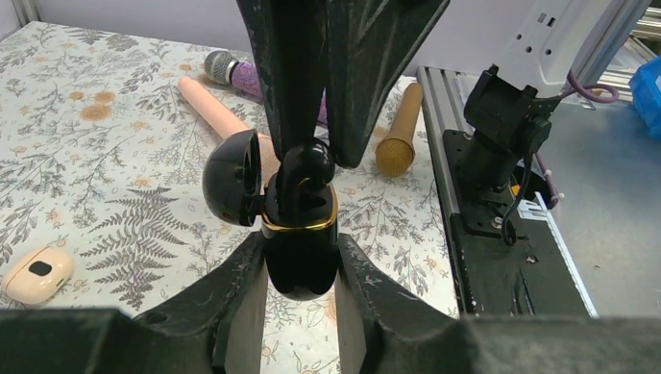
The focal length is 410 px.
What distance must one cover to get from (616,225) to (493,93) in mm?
245

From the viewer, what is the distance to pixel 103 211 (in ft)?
1.403

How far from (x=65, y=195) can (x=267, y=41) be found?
42.4 cm

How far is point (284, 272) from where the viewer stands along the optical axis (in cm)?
11.8

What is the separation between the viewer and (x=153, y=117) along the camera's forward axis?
22.02 inches

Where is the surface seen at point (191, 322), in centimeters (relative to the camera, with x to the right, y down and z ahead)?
(-2.4, 2.3, 7.0)

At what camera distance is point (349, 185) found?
517 mm

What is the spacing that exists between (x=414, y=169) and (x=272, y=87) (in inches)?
18.09

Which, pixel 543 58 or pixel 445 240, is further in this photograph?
pixel 445 240

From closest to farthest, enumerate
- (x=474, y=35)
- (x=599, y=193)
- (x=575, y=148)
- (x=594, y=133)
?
(x=599, y=193) → (x=575, y=148) → (x=594, y=133) → (x=474, y=35)

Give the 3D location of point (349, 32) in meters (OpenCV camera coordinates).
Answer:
(0.005, -0.040, 0.108)

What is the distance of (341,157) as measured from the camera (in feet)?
0.388

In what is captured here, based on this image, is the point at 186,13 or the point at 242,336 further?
the point at 186,13

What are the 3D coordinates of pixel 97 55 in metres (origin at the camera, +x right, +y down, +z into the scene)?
(-0.386, -0.218, 0.660)

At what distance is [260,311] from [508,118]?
0.407 meters

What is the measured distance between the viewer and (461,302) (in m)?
0.420

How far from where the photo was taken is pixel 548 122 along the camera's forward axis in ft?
1.466

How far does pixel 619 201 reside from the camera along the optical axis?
1.872ft

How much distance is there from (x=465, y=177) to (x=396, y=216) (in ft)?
0.384

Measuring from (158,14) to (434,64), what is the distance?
0.520 metres

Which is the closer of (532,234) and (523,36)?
(523,36)

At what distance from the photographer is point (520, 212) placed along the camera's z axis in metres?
0.525

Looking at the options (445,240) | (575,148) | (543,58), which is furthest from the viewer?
(575,148)
